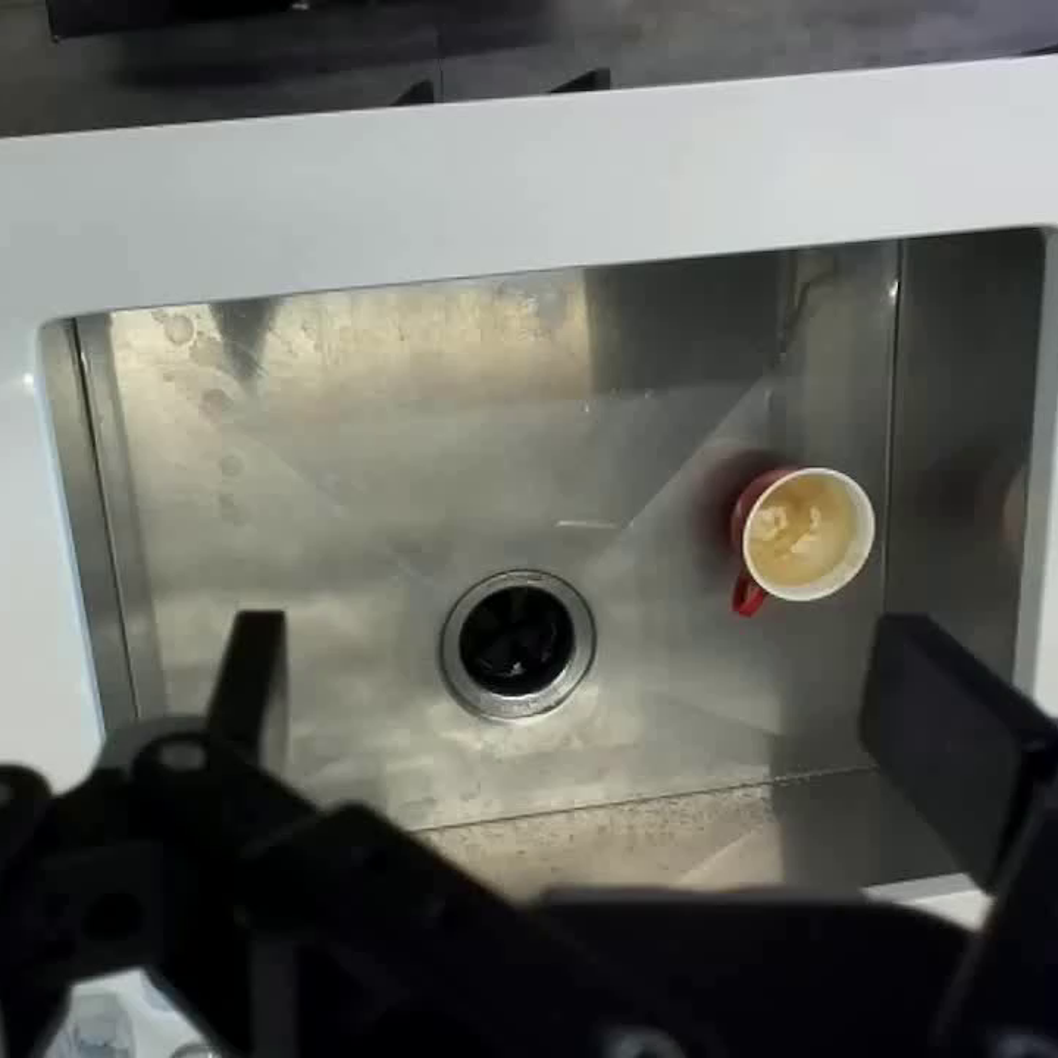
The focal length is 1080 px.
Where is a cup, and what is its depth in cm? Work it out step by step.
Position in the image: (804, 504)
Opposite edges: (800, 465), (805, 600)
Apparent size = sqrt((805 - 800)^2 + (600 - 465)^2) = 135 px
Actual size: about 8.8 cm
Depth = focal length * actual size / apparent size = 1080 * 8.8 / 135 = 70.4 cm
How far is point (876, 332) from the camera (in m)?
0.68
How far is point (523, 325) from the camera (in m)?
0.65
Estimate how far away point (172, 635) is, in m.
0.70
